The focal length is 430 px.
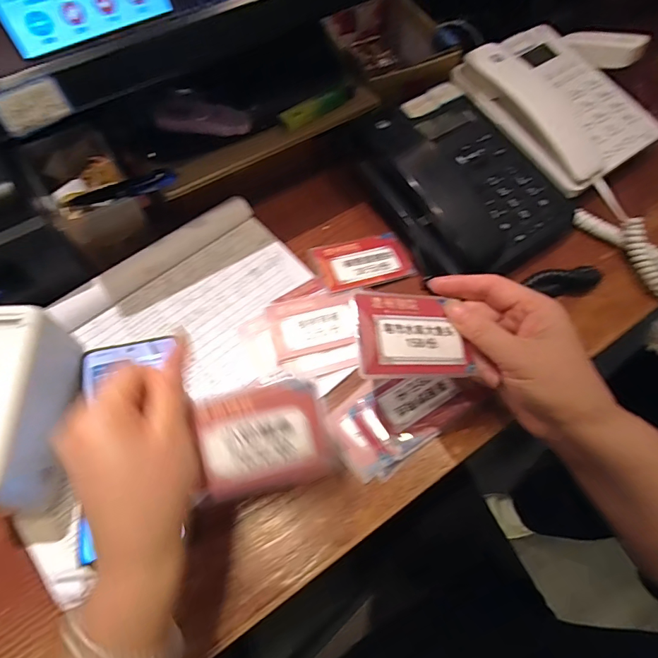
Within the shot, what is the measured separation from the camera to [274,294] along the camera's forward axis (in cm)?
39.3

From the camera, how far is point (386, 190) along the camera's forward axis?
40.5 cm

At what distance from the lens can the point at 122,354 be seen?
0.357 m

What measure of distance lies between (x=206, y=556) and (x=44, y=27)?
0.348 metres

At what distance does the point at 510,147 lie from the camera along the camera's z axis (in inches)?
17.27

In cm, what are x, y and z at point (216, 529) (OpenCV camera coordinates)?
(-8.3, 14.9, 31.5)

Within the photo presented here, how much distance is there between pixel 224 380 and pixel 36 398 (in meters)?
0.139

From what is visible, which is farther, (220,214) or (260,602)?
(220,214)

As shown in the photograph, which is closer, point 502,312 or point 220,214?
point 502,312

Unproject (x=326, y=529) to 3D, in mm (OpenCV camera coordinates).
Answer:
(-2, 148, 314)

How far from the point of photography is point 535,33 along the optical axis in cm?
50.4

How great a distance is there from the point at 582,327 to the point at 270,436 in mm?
305

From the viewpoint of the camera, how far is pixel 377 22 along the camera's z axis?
563 millimetres

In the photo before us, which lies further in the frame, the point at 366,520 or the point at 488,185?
the point at 488,185

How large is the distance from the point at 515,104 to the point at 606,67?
0.150m

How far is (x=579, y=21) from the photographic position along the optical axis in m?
0.598

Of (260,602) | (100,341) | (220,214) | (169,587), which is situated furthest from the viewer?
(220,214)

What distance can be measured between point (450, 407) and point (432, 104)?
1.043ft

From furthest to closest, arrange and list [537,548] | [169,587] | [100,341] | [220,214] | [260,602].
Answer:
[537,548] > [220,214] > [100,341] > [260,602] > [169,587]

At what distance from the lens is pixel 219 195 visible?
0.427m

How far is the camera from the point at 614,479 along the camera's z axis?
0.273 metres

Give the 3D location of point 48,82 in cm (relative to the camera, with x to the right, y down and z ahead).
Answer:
(-16.4, -14.4, 24.9)

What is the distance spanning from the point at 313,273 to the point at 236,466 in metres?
0.204
